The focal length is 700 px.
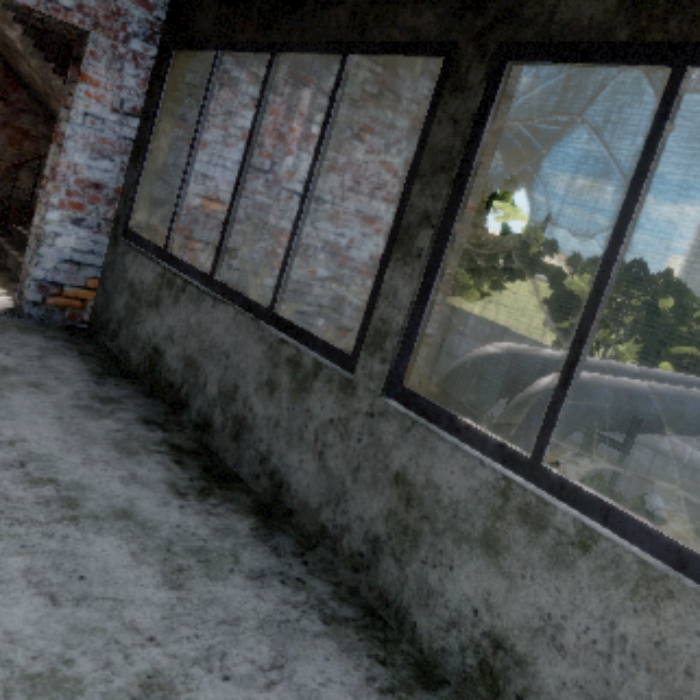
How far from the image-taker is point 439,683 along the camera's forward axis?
8.59 feet

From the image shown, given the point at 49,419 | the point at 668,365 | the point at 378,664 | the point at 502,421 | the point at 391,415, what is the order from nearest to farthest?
the point at 378,664 → the point at 391,415 → the point at 49,419 → the point at 502,421 → the point at 668,365

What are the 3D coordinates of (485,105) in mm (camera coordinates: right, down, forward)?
(547, -997, 2805)

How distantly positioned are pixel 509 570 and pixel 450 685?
51 cm

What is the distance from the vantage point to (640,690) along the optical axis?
214 centimetres

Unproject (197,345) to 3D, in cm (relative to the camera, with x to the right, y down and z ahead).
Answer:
(-95, -4, 429)

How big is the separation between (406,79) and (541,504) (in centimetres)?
540

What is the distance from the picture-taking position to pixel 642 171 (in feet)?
7.52

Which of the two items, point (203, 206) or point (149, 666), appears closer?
point (149, 666)

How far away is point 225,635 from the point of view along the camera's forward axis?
2.49 m

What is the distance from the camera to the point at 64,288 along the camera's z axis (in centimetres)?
544

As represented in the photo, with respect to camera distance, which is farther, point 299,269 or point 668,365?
point 668,365

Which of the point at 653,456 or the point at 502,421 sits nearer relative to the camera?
the point at 502,421

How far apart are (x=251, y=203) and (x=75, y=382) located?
2531mm

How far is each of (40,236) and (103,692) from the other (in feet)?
13.2

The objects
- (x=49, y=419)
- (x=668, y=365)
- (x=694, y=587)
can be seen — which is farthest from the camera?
(x=668, y=365)

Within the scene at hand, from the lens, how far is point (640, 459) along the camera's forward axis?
22.7 metres

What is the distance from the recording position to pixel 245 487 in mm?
3690

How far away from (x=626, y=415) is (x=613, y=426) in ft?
0.57

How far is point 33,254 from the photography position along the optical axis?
5288 millimetres

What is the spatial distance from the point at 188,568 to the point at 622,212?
2.09 metres

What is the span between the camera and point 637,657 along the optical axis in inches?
84.5

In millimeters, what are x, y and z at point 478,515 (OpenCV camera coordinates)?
(470, 602, 2616)
